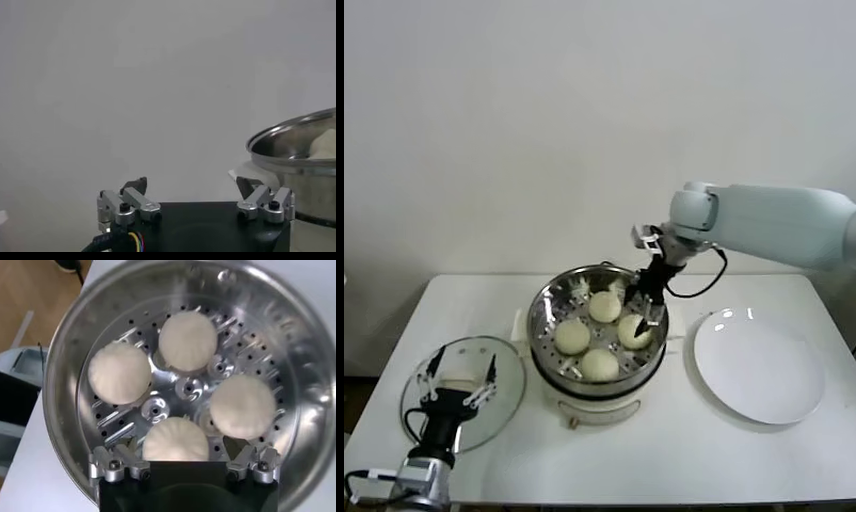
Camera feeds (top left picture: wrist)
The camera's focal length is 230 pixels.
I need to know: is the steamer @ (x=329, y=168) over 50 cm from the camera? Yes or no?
no
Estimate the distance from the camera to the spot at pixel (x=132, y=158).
Maybe 64.1 cm.
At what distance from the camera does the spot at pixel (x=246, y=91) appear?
The camera is 61.5 cm from the spot at pixel (x=246, y=91).
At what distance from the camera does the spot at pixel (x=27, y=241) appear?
Approximately 67.7 cm.
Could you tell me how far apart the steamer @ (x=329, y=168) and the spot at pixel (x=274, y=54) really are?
Approximately 48.4 cm.
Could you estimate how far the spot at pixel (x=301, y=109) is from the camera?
Maybe 61.6 cm.
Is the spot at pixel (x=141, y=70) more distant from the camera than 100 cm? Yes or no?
no
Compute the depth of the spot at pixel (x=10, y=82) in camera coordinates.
It's about 62.2 cm away.
